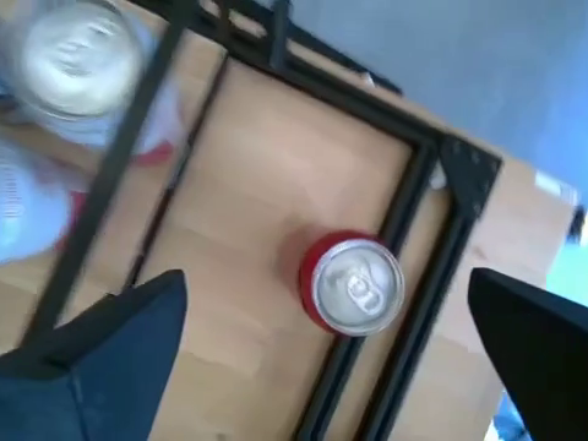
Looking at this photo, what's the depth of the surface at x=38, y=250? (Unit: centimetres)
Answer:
About 22.0 centimetres
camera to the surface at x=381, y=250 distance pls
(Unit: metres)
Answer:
About 0.236 metres
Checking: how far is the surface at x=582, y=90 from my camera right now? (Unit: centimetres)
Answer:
About 137.9 centimetres
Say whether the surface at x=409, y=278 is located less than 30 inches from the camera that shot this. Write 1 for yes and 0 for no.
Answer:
1
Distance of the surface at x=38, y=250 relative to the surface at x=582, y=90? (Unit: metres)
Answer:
About 1.694 metres
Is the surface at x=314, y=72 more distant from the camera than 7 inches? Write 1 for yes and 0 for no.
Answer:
1
